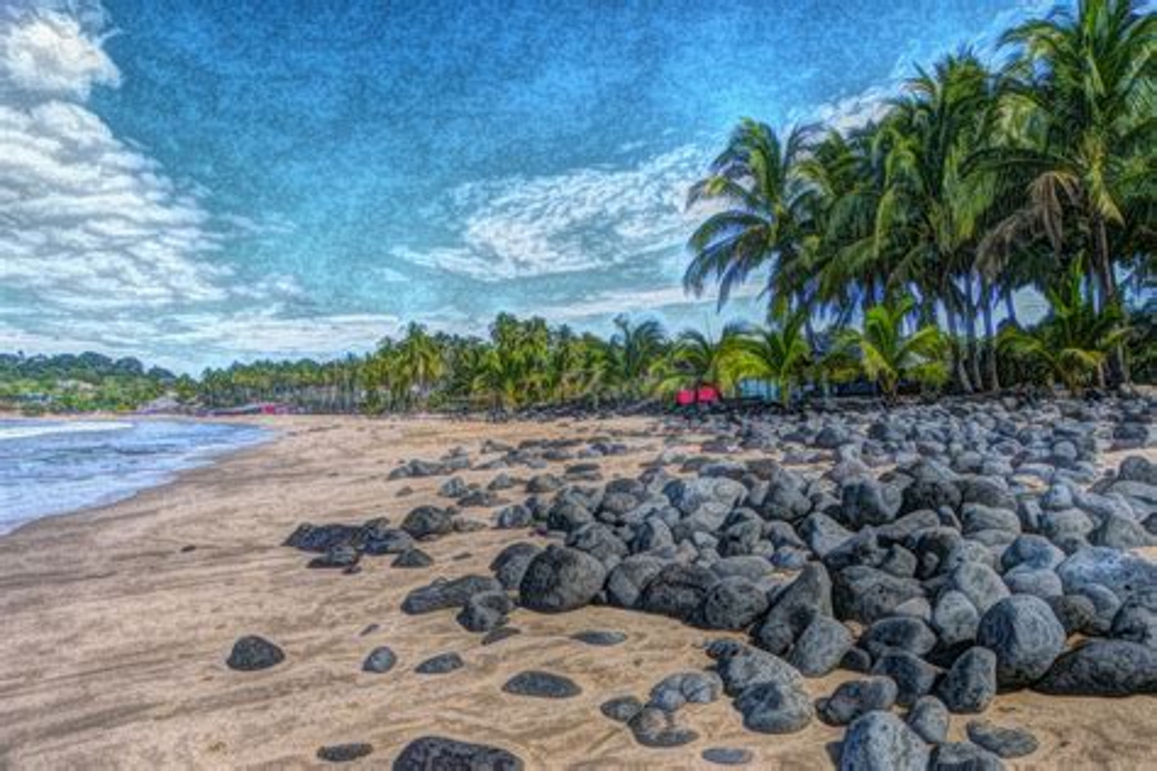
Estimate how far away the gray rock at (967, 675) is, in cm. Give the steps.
Endpoints: (973, 646), (973, 712)
Real size: about 23.7 cm
Size in pixels = 712 - 646 = 66 px
Focal length: about 700 px
Distance = focal length * real size / size in pixels = 700 * 23.7 / 66 = 251.4 cm
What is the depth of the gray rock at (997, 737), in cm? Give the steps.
Endpoints: (966, 733), (1037, 746)
Real size: about 23.9 cm
Size in pixels = sqrt((1037 - 966)^2 + (746 - 733)^2) = 72 px
Distance = focal length * real size / size in pixels = 700 * 23.9 / 72 = 232.4 cm
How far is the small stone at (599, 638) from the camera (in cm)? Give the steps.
Endpoints: (571, 637), (625, 639)
Real size: about 27.1 cm
Size in pixels = sqrt((625 - 571)^2 + (639 - 637)^2) = 54 px
Distance = focal length * real size / size in pixels = 700 * 27.1 / 54 = 351.3 cm
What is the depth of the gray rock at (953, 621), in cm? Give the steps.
Endpoints: (955, 589), (955, 645)
Real size: about 22.2 cm
Size in pixels = 645 - 589 = 56 px
Distance = focal length * real size / size in pixels = 700 * 22.2 / 56 = 277.5 cm
